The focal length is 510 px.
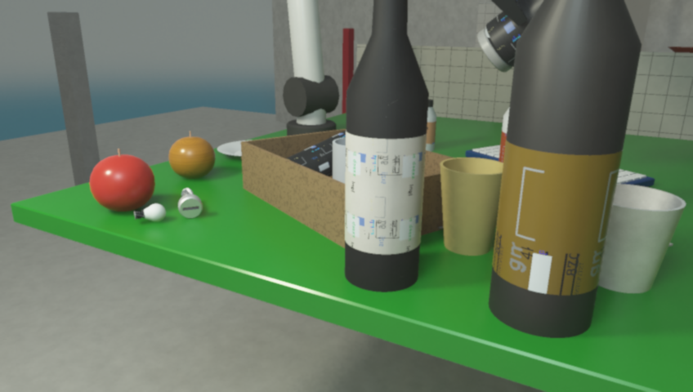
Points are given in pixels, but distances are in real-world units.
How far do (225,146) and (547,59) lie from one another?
0.77 m

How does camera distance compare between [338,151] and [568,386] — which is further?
[338,151]

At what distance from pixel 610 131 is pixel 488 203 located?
19.1cm

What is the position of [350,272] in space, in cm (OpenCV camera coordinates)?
(0.4, 7.6, 50.9)

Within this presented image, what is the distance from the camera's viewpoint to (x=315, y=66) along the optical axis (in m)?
1.12

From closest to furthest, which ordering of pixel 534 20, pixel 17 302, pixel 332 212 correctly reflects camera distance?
pixel 534 20, pixel 332 212, pixel 17 302

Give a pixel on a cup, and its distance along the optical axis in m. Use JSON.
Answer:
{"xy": [638, 237], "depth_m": 0.472}

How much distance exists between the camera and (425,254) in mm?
580

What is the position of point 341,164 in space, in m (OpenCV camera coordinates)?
(-0.007, -0.043, 0.706)

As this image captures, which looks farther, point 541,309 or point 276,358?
point 276,358

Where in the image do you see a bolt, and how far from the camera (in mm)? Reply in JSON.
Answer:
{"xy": [190, 204], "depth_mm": 672}

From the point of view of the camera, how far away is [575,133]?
37.2 cm

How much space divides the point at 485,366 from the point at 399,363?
1265mm

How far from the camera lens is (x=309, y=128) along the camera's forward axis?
1130 millimetres

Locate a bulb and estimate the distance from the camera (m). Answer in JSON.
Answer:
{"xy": [152, 213], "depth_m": 0.655}

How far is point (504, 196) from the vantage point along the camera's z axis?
42.7cm

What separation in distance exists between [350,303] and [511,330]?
14.4 centimetres

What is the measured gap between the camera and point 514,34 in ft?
2.41

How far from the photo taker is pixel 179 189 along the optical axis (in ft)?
2.64

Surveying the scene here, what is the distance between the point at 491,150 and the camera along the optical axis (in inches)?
39.52
